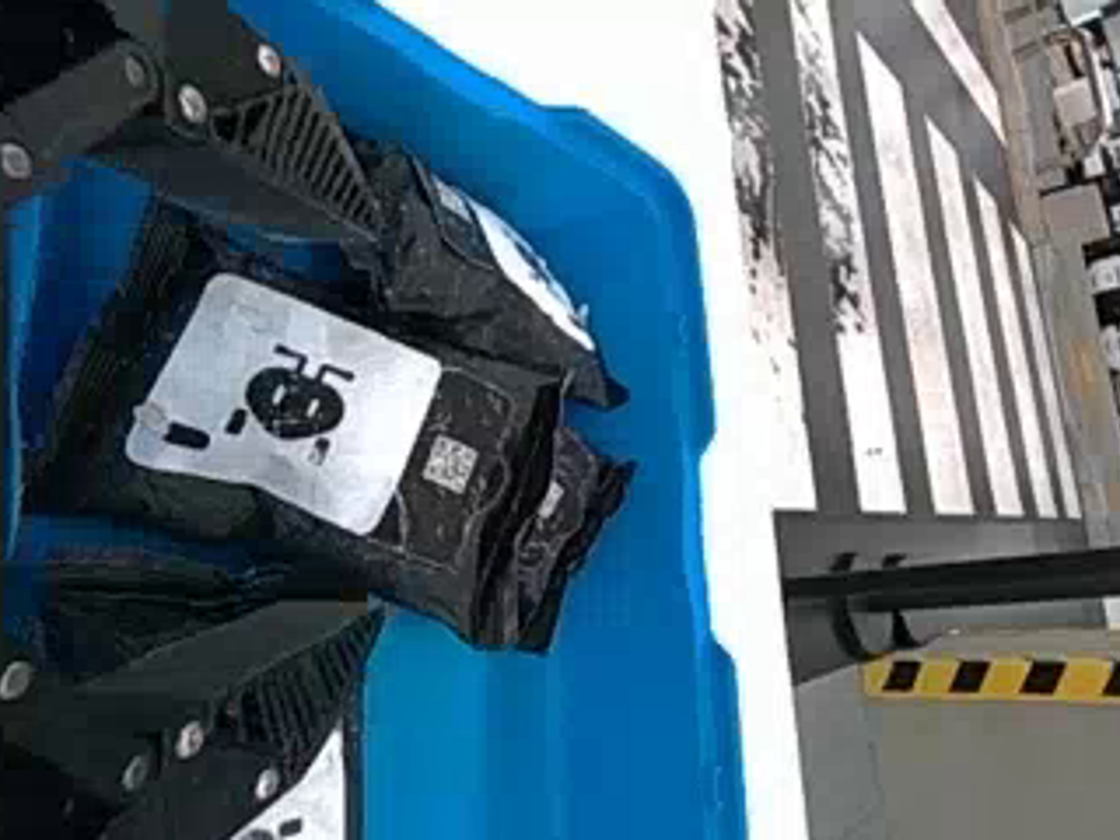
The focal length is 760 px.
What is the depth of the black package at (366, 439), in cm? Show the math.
Actual size ≈ 12.2 cm
Endpoints: (78, 350), (539, 493)
Size in pixels = sqrt((539 - 78)^2 + (493 - 350)^2) = 483 px
Depth = focal length * actual size / size in pixels = 760 * 12.2 / 483 = 19.2 cm
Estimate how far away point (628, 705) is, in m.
0.284
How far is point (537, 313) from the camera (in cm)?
24.9
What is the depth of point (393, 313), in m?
0.220
